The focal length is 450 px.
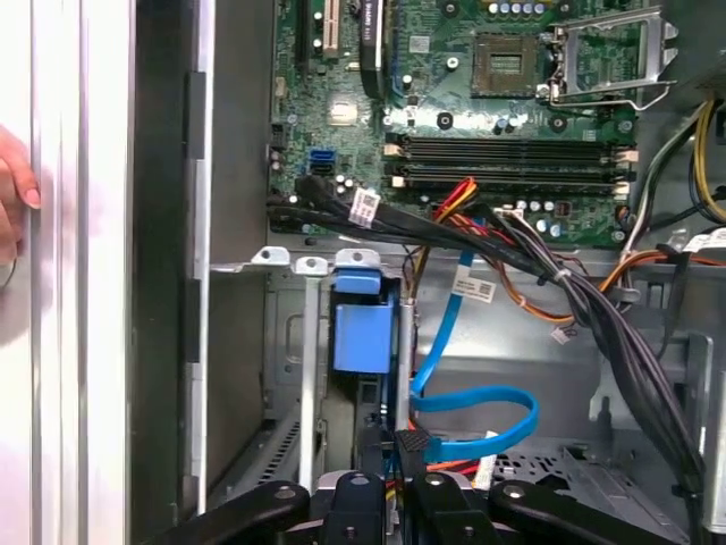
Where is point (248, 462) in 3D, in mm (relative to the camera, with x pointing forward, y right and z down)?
(262, -65, 108)

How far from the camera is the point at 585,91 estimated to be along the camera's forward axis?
0.29 m

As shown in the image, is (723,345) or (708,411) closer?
(708,411)

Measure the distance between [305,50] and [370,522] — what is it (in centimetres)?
29.5

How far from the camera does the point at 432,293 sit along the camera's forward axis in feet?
1.07

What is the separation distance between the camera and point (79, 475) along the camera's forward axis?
0.36 metres

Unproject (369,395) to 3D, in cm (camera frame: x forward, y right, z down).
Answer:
(18.1, 0.4, 4.7)

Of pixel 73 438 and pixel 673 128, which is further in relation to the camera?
pixel 73 438

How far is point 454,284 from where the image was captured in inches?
10.71

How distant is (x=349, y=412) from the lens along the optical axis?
0.18m

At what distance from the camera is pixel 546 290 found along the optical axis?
315 millimetres

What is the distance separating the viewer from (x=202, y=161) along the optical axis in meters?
0.17

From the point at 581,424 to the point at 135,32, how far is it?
1.152 ft

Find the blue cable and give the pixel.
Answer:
[479, 395]

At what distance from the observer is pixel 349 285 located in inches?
6.71

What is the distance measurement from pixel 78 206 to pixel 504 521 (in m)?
0.37

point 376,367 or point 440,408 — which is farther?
point 440,408

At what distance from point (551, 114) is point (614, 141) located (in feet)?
0.14
